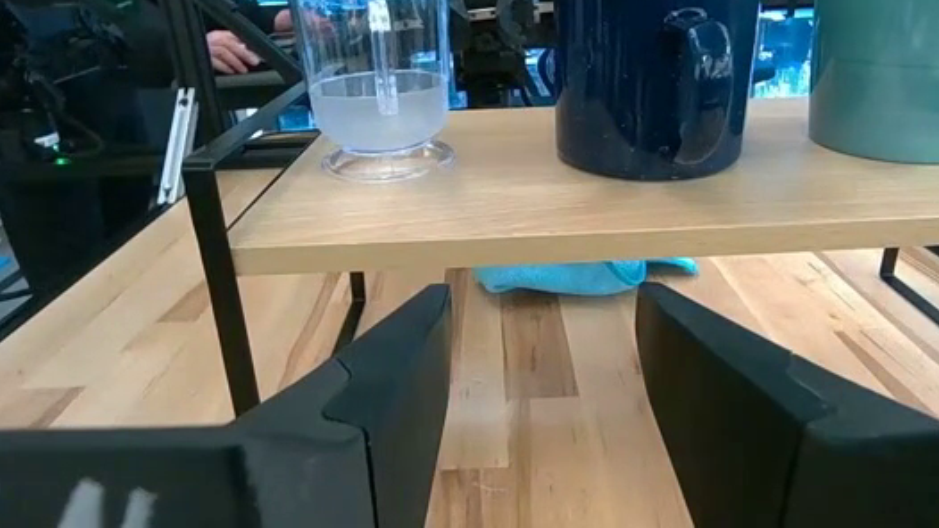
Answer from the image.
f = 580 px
Does the ray from the fingers go within 0.03 meters of the glossy black handled mug at x=657, y=18?
A. No
B. Yes
-> A
What forward advance puts the fingertips level with the glossy black handled mug at x=657, y=18?
A. 0.07 meters
B. 0.14 meters
-> B
